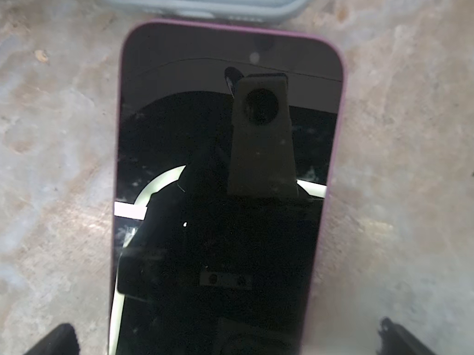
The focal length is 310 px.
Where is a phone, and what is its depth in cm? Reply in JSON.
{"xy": [232, 94], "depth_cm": 10.2}
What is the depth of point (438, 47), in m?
0.099
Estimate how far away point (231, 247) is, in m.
0.111
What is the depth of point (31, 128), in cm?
11.6
